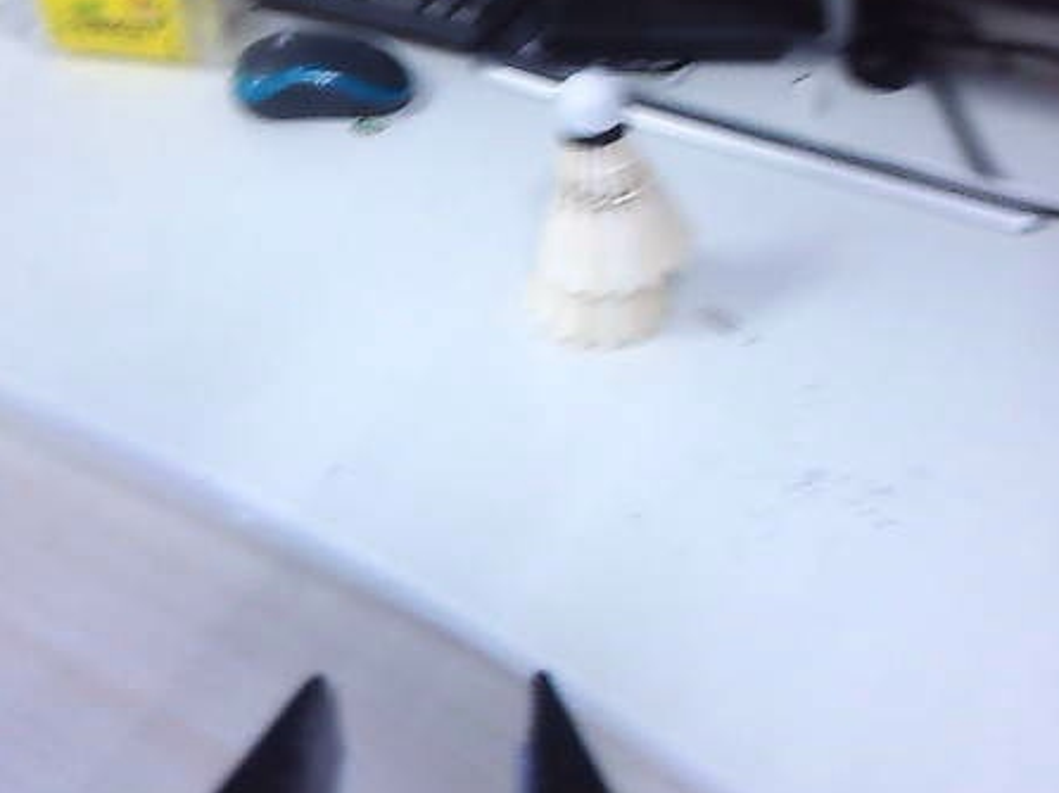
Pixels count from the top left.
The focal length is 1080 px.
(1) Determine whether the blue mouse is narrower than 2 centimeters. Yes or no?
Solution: No
